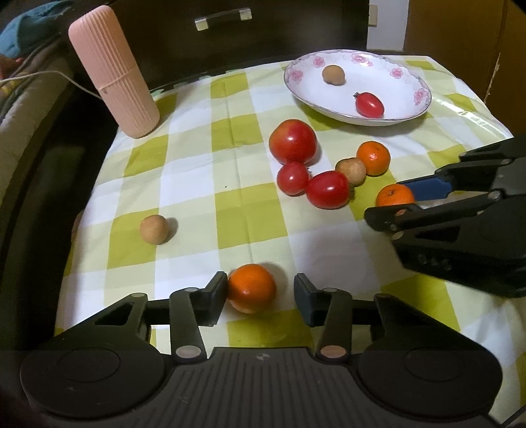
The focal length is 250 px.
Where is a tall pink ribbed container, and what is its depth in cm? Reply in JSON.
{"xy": [113, 71], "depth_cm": 20.0}
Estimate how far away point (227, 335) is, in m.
0.155
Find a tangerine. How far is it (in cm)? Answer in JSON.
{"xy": [251, 288], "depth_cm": 14.1}
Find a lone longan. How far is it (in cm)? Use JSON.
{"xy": [155, 229], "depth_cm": 18.6}
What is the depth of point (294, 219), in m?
0.196
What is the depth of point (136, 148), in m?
0.278
